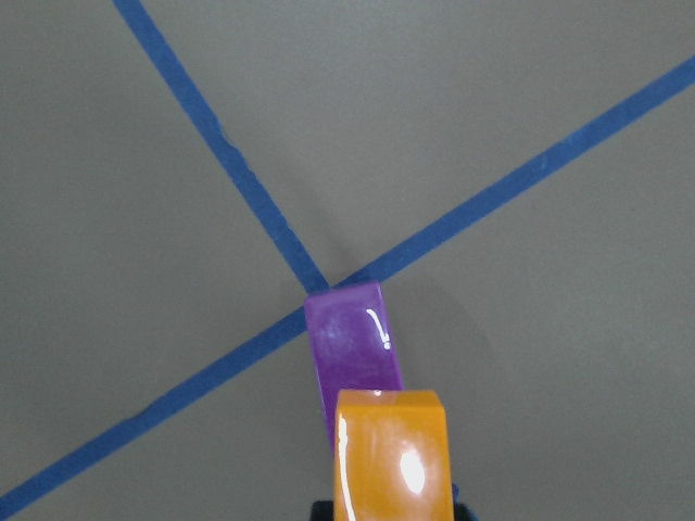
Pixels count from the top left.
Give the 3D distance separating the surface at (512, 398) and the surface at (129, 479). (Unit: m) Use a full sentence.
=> Going straight from the surface at (512, 398) to the surface at (129, 479) covers 0.171 m.
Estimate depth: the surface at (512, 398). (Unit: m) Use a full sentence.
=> The distance from the camera to the surface at (512, 398) is 0.215 m.
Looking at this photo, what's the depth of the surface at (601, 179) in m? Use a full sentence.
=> The camera depth at the surface at (601, 179) is 0.210 m.
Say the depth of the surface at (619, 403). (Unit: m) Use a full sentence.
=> The range from the camera to the surface at (619, 403) is 0.213 m.
